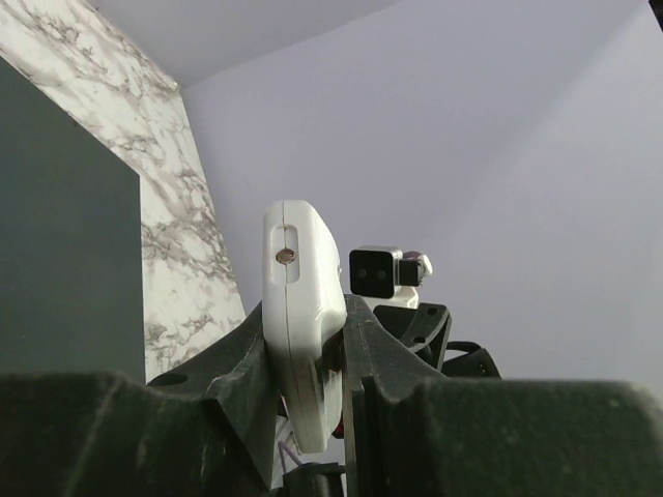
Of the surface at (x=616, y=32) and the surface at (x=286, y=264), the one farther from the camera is the surface at (x=616, y=32).
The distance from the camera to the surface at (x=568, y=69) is 792 millimeters.
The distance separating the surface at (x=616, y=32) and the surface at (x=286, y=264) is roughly 985 millimeters.
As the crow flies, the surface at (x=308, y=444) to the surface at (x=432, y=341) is 173 millimeters.
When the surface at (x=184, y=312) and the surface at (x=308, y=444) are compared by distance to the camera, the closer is the surface at (x=308, y=444).
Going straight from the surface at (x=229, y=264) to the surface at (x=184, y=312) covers 245 millimeters.
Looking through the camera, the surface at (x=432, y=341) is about 281 millimeters away.
